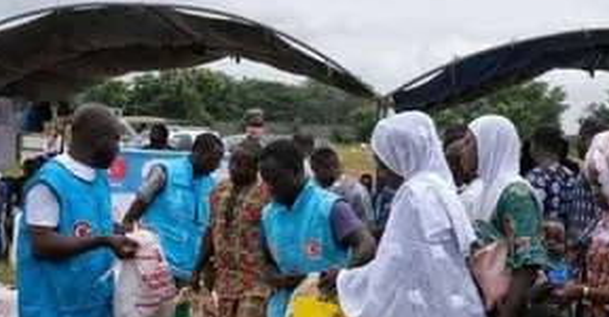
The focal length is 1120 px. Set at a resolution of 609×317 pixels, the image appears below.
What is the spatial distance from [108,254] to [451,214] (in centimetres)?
149

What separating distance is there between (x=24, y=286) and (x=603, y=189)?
2162 mm

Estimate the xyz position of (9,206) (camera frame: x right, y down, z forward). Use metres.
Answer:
(-3.79, 0.62, 15.07)

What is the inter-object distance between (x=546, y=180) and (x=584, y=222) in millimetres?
361

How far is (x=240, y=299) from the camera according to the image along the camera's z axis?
6.16 metres

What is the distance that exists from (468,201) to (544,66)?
6.84 meters

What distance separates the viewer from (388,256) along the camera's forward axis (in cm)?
363

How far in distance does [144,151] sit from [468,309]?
11.4 metres

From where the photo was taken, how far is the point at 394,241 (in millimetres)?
3621

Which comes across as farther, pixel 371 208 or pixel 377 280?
pixel 371 208

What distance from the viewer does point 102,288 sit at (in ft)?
14.2

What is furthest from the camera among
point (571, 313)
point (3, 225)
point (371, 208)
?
point (3, 225)

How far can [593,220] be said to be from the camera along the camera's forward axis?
21.6 feet

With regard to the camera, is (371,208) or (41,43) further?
(41,43)

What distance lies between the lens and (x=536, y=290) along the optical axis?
11.8 ft

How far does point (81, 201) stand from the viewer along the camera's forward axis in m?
4.23

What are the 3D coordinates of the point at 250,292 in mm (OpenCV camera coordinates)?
(-286, 721, 6097)

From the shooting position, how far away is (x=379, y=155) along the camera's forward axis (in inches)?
152

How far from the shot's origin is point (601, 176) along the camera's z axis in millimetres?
4024

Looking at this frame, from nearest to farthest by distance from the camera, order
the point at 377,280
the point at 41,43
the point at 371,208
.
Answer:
the point at 377,280, the point at 371,208, the point at 41,43

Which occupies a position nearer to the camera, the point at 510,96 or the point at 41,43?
the point at 41,43

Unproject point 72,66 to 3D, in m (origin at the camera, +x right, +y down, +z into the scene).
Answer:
(-2.53, -1.01, 12.77)

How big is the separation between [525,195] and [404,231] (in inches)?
16.3
